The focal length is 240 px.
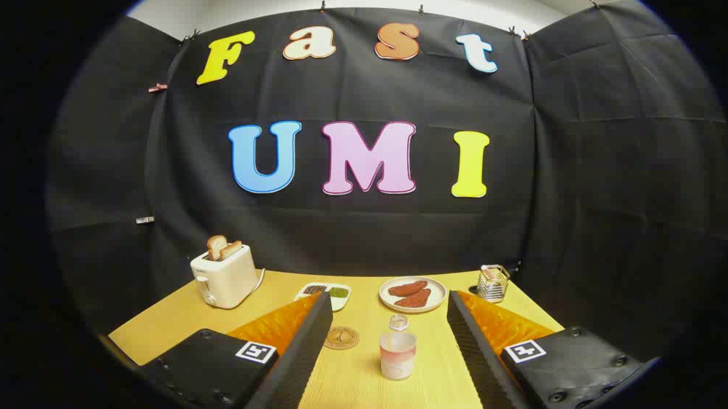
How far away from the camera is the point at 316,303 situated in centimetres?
12.8

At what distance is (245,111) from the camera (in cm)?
83.6

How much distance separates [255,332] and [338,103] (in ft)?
2.965

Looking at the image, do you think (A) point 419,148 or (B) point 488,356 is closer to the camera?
(B) point 488,356

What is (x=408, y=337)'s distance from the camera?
31.5 cm

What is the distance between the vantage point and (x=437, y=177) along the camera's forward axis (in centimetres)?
87.2

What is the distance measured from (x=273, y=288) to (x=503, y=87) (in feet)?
4.361

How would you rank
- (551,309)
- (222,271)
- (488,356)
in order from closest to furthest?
(488,356)
(222,271)
(551,309)

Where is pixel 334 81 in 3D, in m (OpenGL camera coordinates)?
(-0.133, 0.553, -0.824)

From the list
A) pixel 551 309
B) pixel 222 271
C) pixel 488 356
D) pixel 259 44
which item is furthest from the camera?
pixel 259 44

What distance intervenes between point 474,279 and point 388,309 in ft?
1.122

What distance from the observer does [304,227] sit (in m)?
0.898

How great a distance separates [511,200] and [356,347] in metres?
0.880

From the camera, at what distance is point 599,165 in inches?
21.71

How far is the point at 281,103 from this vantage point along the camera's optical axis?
0.835m

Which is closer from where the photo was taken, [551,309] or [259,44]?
[551,309]

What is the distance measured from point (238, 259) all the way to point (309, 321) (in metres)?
0.630

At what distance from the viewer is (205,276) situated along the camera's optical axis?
1.710ft

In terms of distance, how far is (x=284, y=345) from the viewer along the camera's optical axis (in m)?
0.083

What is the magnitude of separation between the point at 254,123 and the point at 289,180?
313 mm

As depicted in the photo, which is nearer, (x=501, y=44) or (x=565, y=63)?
(x=565, y=63)

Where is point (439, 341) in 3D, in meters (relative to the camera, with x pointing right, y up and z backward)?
(0.158, -0.360, -0.439)

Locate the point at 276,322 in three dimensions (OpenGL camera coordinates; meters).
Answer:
(-0.048, -0.070, -0.104)
